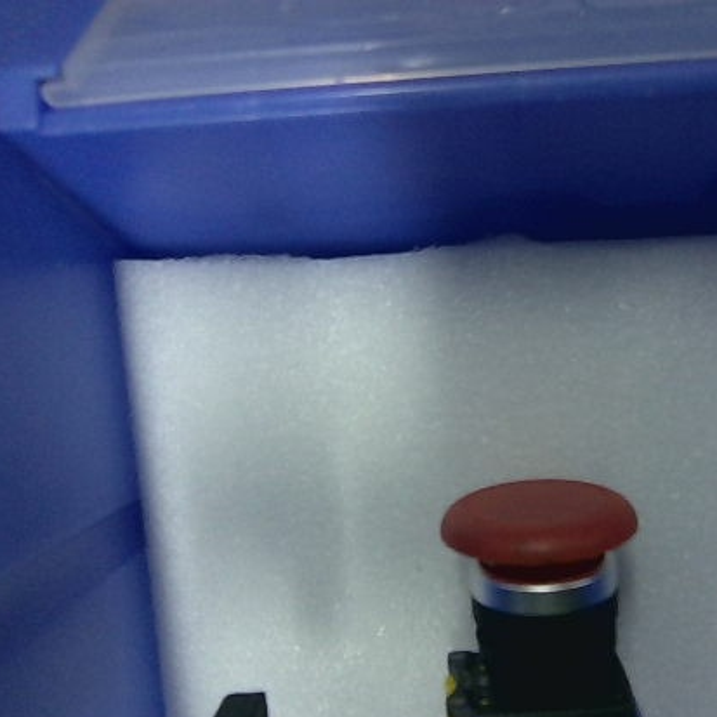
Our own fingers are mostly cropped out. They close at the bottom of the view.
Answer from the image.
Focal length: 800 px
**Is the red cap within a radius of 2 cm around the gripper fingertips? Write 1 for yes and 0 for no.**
0

